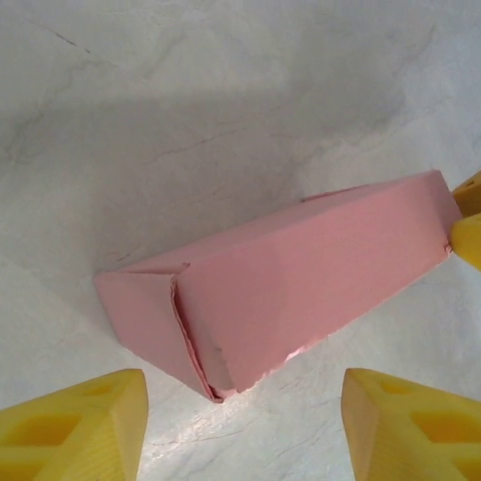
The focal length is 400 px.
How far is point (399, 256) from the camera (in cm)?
16.4
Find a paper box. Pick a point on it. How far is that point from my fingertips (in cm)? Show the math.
Where the fingertips would meet: at (244, 390), depth ≈ 9.3 cm
Paper box: at (218, 310), depth ≈ 11.7 cm
Forward = object depth - fingertip depth = 11.7 - 9.3 = 2.4 cm
Right of the fingertips ≈ -0.7 cm
Down from the fingertips ≈ -1.5 cm
Straight-line distance = sqrt(forward^2 + right^2 + down^2) = sqrt(2.4^2 + (-0.7)^2 + (-1.5)^2) = 2.9 cm
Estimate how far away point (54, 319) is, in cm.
19.1
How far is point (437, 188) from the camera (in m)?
0.185
